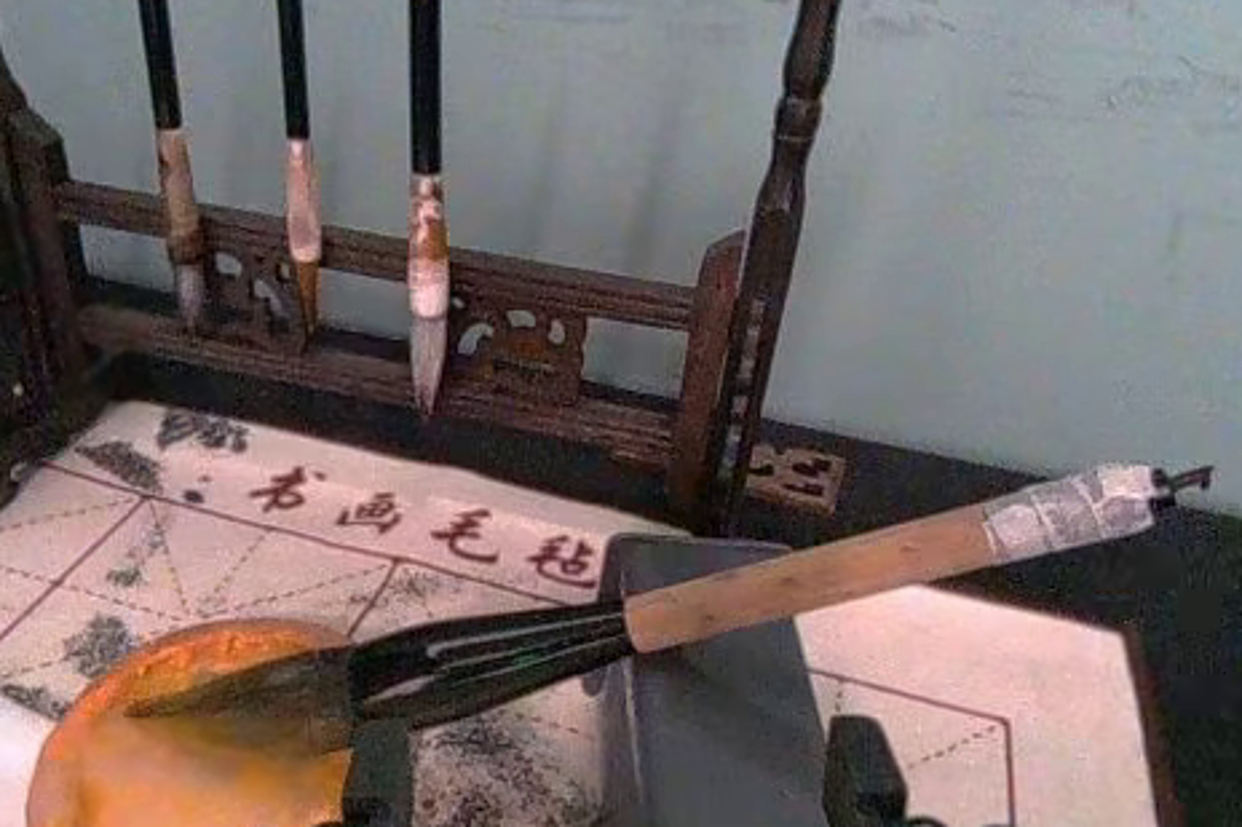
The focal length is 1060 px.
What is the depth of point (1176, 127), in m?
0.36
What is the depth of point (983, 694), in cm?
32.9
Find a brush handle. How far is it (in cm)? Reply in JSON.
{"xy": [1104, 504], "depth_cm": 18.9}
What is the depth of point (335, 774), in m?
0.27
